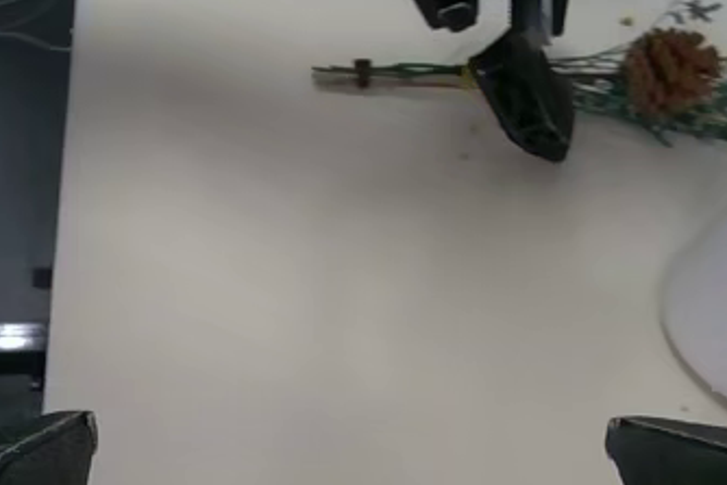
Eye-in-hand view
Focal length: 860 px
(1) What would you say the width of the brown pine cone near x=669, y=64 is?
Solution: Maybe 4.1 cm.
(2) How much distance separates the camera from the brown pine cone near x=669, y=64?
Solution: The depth is 38.7 cm.
